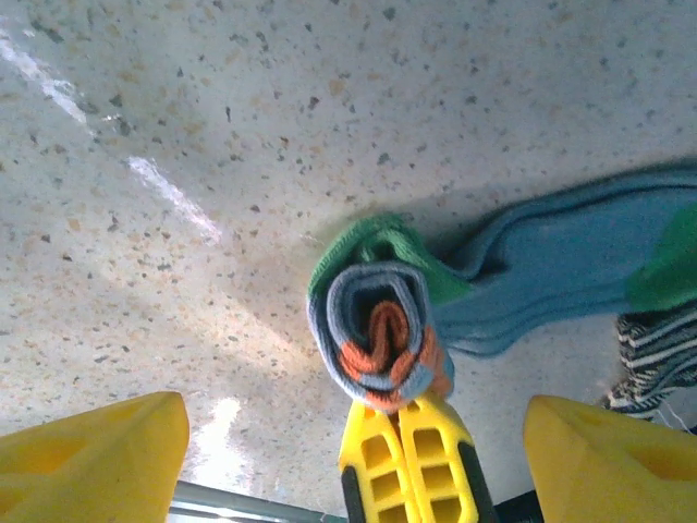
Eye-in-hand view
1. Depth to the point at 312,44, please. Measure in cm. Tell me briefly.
From the lens, the point at 312,44 is about 9.5 centimeters away.
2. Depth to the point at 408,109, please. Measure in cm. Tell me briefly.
From the lens, the point at 408,109 is about 11.4 centimeters away.
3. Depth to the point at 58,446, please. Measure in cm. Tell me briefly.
From the lens, the point at 58,446 is about 7.0 centimeters away.
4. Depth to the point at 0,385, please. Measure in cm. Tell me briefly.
From the lens, the point at 0,385 is about 15.0 centimeters away.
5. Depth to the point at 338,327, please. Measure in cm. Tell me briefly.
From the lens, the point at 338,327 is about 13.3 centimeters away.
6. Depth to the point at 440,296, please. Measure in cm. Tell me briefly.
From the lens, the point at 440,296 is about 14.8 centimeters away.
